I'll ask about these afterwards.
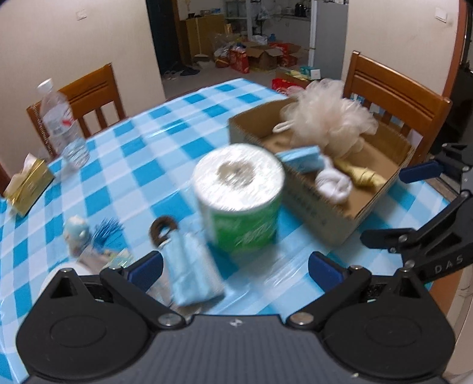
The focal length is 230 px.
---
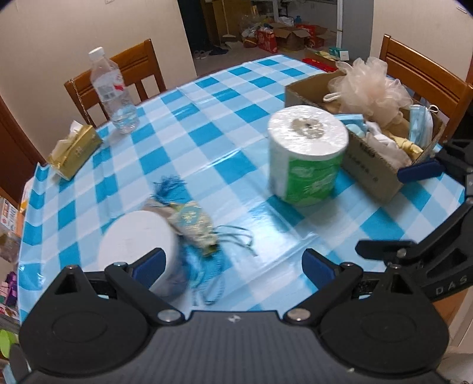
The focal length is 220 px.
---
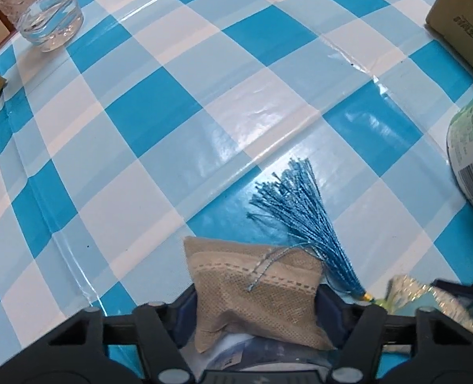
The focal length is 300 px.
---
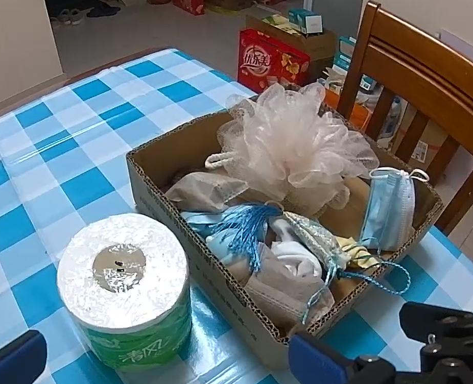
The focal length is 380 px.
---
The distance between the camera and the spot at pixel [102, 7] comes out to three hundred fourteen centimetres.
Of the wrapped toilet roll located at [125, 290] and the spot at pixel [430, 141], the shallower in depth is the wrapped toilet roll located at [125, 290].
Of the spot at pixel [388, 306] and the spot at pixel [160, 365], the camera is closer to the spot at pixel [160, 365].
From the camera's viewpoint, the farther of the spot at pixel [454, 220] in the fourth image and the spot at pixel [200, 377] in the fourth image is the spot at pixel [454, 220] in the fourth image.
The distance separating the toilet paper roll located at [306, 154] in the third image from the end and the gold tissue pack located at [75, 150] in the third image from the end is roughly forty-eight centimetres.
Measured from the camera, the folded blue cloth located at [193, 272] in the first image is twenty-three centimetres away.
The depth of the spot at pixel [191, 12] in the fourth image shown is three hundred one centimetres.
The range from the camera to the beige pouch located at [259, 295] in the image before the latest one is fourteen centimetres.
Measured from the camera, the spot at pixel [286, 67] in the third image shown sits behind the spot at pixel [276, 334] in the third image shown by six centimetres.
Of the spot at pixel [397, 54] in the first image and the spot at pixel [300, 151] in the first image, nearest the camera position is the spot at pixel [300, 151] in the first image.
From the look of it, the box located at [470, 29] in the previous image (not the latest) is seventeen centimetres from the camera.
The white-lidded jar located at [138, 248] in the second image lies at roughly twenty-one centimetres from the camera.
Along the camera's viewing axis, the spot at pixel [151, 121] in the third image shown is twenty centimetres out.
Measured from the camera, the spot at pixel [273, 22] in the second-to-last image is twenty-two centimetres away.
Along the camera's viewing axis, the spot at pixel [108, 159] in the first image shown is forty-four centimetres out.
